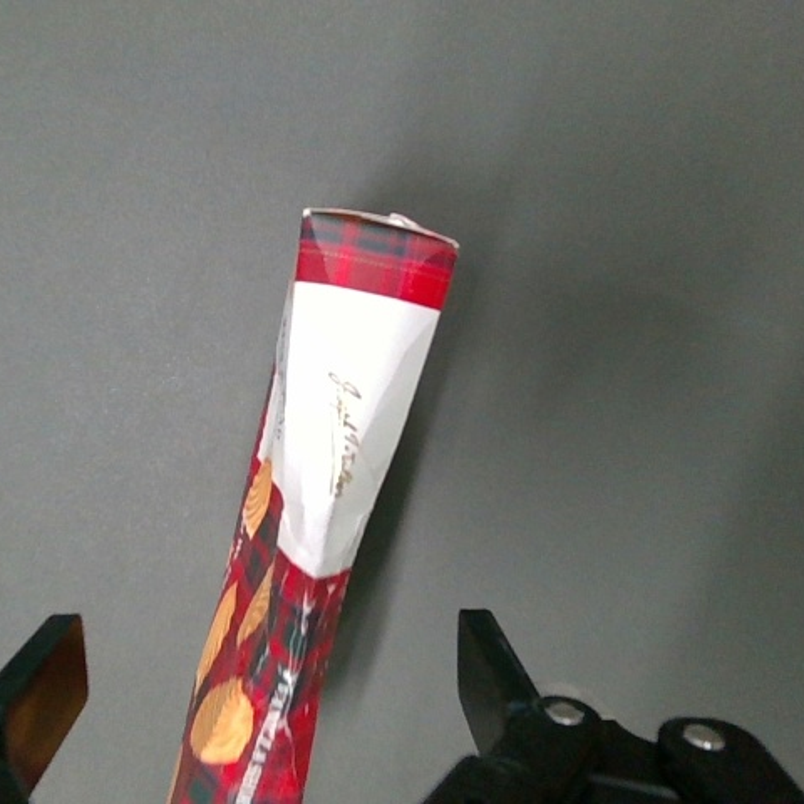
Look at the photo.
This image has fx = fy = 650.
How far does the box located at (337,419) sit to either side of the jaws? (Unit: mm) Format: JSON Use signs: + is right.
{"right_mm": 18}
